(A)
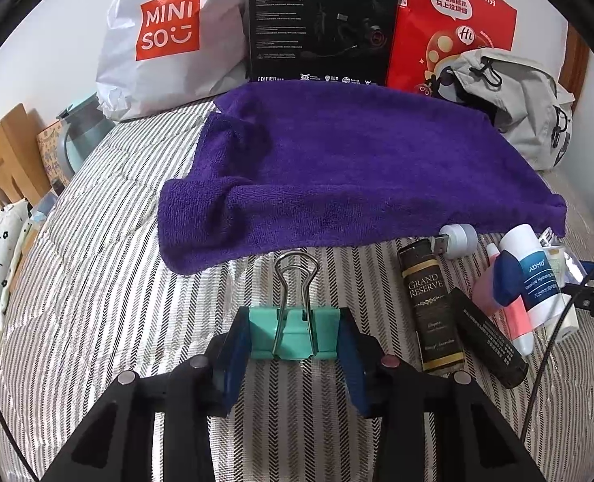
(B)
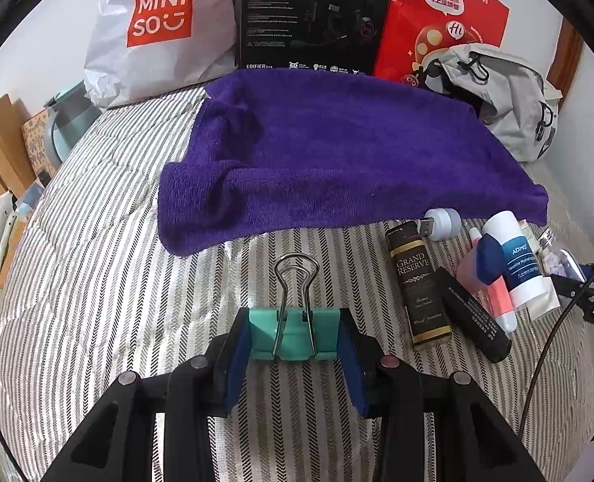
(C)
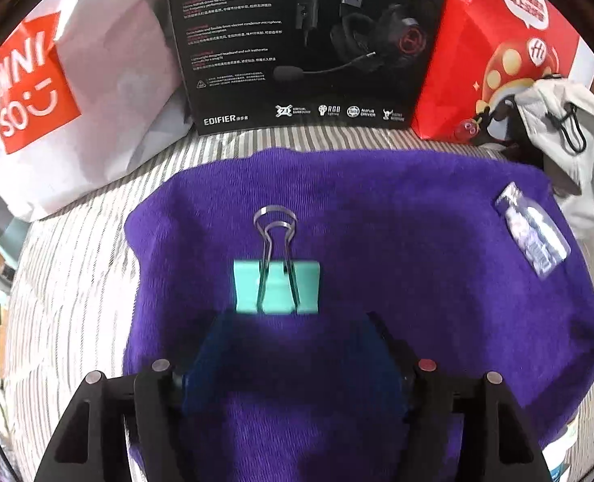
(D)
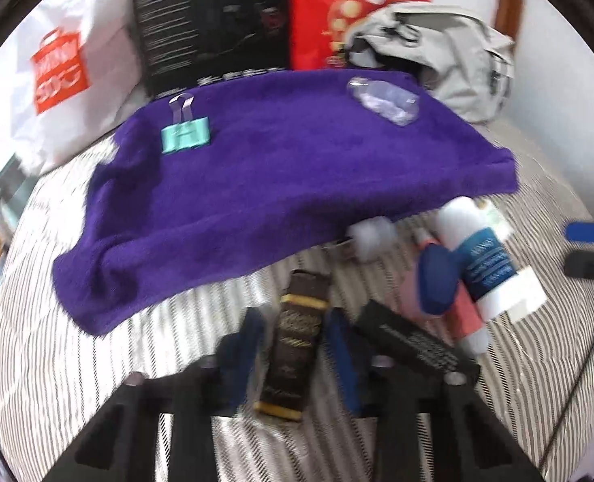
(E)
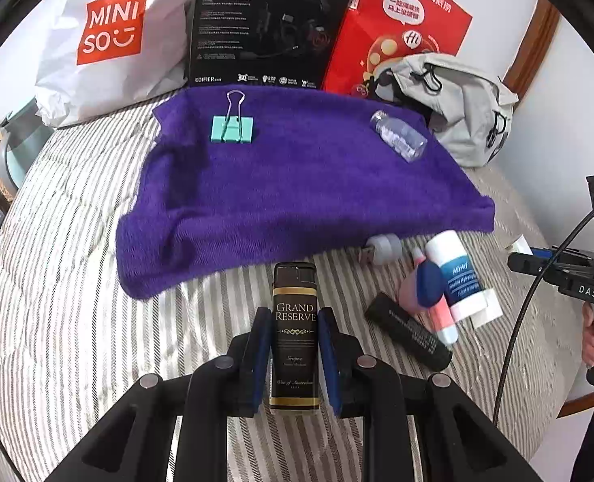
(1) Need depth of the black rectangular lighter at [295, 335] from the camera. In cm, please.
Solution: 11.2 cm
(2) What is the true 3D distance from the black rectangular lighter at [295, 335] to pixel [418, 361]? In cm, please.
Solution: 10.8 cm
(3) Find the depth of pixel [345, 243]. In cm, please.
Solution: 18.5 cm
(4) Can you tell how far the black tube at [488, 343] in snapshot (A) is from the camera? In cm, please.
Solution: 10.1 cm
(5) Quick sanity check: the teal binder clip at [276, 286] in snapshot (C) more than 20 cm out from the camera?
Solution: No
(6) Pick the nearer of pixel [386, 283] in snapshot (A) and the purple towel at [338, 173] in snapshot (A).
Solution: Pixel [386, 283] in snapshot (A)
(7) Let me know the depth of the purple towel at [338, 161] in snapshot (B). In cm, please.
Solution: 19.7 cm
